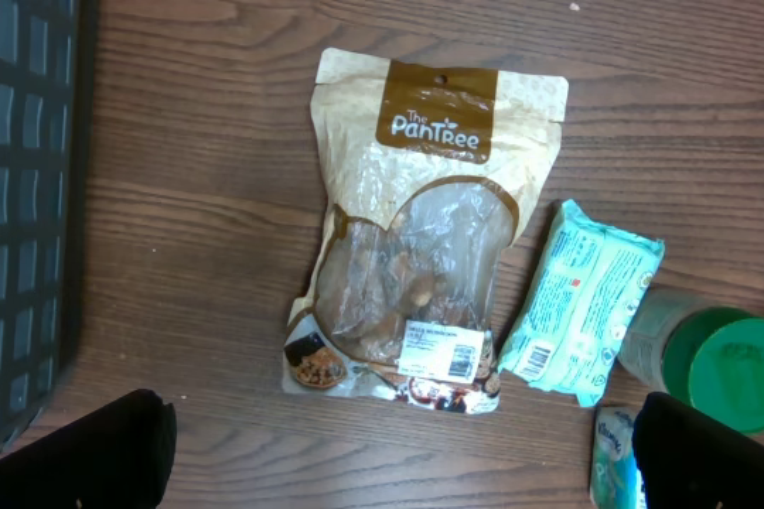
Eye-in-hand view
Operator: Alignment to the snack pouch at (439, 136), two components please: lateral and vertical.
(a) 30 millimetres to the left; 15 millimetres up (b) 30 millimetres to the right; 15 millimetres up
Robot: (b)
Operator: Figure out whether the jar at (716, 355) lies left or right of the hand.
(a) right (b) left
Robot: (a)
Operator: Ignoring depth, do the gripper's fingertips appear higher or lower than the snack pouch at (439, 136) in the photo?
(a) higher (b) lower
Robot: (b)
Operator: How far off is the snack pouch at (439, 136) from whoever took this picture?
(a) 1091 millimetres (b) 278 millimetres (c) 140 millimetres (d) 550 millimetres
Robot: (b)
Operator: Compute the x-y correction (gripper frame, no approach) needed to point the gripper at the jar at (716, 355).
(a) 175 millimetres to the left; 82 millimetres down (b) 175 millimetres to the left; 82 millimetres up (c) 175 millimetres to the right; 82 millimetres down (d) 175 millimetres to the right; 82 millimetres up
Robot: (c)
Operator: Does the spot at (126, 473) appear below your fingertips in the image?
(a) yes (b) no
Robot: (a)
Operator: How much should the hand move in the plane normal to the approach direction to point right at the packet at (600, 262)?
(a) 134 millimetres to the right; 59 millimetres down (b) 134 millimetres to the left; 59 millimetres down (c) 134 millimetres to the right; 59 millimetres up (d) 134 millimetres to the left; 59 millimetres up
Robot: (a)
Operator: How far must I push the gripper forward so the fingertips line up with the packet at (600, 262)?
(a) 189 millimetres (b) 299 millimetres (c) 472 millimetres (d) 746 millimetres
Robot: (a)
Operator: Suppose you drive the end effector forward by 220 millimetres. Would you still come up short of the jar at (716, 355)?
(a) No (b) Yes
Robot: (a)
